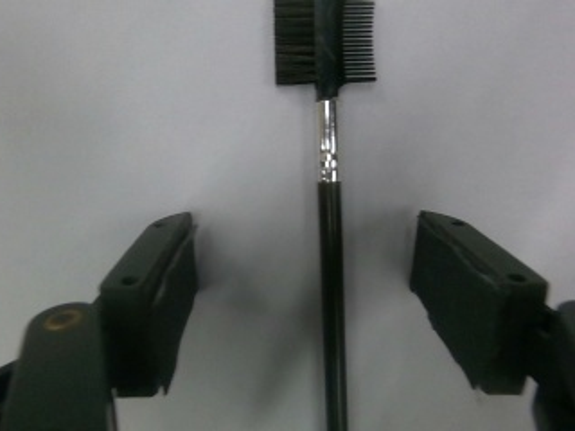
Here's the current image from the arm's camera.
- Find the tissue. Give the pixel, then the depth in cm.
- I can't see the tissue here.
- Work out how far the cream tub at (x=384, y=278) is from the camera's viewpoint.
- I can't find the cream tub in this picture.
- Find a thin comb brush. Give the pixel, then the depth in cm.
- (x=327, y=180), 10.3 cm
